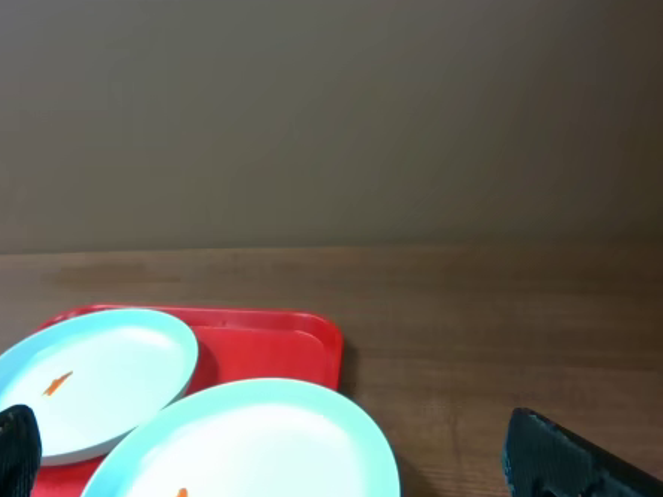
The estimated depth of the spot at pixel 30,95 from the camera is 567 mm.
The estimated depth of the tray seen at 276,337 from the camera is 445 mm.
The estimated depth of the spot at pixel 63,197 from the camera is 623 mm.
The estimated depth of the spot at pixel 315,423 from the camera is 322 mm.
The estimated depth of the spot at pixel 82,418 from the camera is 346 mm.
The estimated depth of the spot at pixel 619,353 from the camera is 415 mm.
